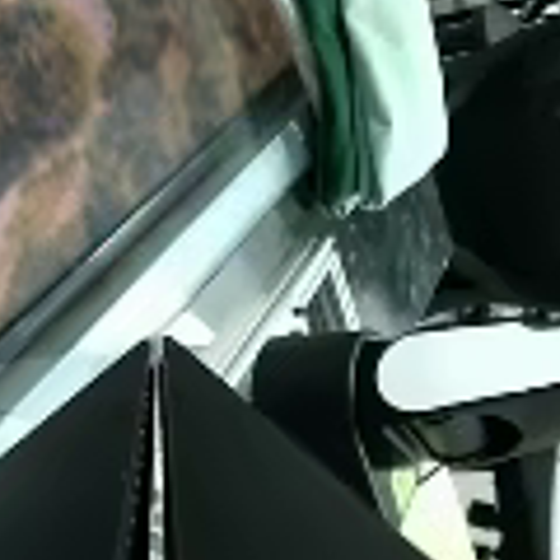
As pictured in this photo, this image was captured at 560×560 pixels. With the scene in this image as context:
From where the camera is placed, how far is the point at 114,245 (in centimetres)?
67.6

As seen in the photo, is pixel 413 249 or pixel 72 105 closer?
pixel 72 105

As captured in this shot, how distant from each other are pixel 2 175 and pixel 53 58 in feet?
0.291

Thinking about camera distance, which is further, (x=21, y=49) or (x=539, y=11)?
(x=539, y=11)

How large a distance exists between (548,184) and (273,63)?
2.758 feet

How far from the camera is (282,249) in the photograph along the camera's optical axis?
0.869m

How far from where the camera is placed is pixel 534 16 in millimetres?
2554

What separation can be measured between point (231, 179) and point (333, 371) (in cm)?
16.4

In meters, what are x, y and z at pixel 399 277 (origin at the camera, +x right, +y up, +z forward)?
(0.114, 0.003, 1.104)

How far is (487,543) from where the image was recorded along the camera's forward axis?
2.595 metres

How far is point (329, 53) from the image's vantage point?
0.892 metres

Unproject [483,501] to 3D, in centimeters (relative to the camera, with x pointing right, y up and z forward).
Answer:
(45.4, -50.0, 264.0)

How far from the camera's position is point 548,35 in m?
1.627

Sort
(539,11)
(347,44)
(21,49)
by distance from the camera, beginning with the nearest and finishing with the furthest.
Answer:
(21,49) < (347,44) < (539,11)

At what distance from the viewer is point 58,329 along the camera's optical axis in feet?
2.005

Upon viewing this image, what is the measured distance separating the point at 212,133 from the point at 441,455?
0.895 feet

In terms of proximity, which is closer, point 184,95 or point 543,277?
point 184,95

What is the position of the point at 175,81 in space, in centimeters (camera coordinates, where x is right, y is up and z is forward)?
(-7.1, 13.5, 75.6)

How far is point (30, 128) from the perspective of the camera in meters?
0.607

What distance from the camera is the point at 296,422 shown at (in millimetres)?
730

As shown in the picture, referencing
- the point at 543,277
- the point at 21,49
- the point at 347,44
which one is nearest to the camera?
the point at 21,49

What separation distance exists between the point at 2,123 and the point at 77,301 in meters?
0.112

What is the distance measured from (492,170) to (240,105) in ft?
2.961
